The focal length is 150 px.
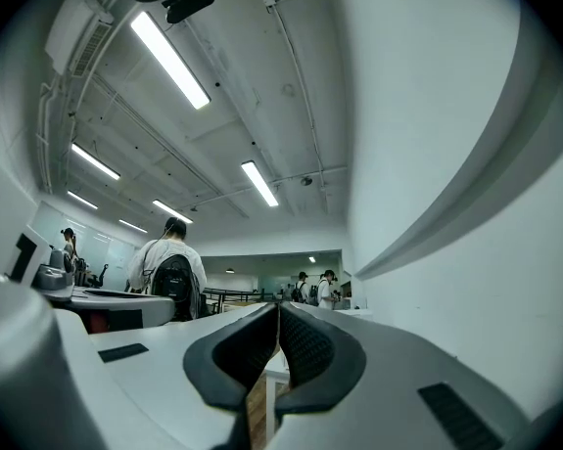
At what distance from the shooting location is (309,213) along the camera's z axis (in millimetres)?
3946

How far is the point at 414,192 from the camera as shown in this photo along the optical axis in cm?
61.0

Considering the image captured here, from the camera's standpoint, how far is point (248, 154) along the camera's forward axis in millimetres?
2517

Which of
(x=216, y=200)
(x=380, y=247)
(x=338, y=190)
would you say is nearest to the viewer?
(x=380, y=247)

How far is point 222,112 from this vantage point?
5.798 feet

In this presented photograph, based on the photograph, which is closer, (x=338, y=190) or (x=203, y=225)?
(x=338, y=190)

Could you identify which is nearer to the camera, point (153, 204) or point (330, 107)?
point (330, 107)

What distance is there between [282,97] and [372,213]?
5.791 feet

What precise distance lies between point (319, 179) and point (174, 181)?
3.591 m

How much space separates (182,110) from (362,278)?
434.2 cm

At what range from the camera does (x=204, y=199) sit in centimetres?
399.3

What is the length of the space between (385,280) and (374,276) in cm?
47.7

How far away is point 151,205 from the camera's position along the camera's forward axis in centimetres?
434.8

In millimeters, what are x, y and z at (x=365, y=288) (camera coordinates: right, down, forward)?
(1599, 1189, 2460)

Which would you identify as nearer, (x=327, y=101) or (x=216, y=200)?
(x=327, y=101)

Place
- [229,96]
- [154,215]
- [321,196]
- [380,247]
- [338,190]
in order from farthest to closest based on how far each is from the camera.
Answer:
[154,215] > [321,196] > [338,190] > [229,96] > [380,247]

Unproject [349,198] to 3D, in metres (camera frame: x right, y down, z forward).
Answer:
(1.249, -0.503, 2.595)

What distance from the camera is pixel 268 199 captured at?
2.767 metres

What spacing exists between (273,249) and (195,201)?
281.0cm

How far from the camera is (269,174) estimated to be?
2.969m

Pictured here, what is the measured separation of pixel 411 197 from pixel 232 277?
570.4cm

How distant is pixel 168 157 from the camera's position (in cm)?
259.6

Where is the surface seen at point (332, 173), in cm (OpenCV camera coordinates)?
(90.6, -92.0, 250.4)
